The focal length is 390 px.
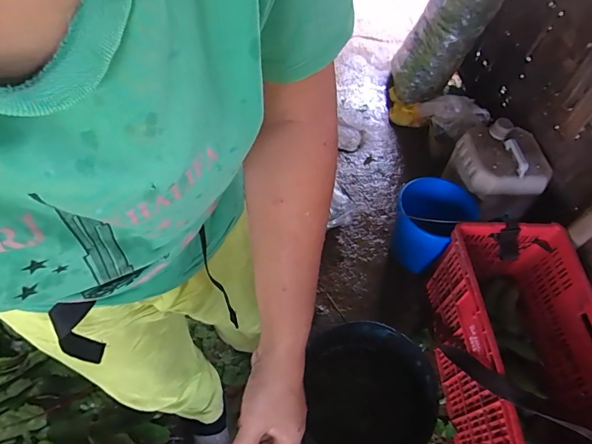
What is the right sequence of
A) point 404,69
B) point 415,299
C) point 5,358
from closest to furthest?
point 5,358 → point 415,299 → point 404,69

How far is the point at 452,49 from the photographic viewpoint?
1.772 meters

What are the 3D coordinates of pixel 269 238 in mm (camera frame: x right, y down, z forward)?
(-22, 15, 348)

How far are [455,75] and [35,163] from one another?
7.788ft

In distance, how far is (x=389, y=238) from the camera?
144.2 cm

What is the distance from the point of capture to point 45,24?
15.8 cm

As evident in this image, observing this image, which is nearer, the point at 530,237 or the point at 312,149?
the point at 312,149

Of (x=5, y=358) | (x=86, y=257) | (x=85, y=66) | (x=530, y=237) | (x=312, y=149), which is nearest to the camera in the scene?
(x=85, y=66)

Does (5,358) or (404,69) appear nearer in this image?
(5,358)

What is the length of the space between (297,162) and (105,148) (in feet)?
0.508

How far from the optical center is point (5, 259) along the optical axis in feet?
0.702

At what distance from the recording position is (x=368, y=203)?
1.571 m

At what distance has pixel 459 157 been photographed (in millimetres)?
1344

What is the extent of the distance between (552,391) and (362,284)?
2.099 feet

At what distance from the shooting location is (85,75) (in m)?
0.163

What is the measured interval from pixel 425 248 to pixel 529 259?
12.32 inches

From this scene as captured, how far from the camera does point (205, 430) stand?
3.296 ft

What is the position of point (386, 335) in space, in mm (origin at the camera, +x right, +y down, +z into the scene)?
(219, 274, 918)

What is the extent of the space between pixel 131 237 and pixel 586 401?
1.191m

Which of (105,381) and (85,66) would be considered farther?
(105,381)

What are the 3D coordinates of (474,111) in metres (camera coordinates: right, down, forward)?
(0.803, -0.496, 1.708)

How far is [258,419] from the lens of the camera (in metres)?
0.338

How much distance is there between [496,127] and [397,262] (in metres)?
0.583
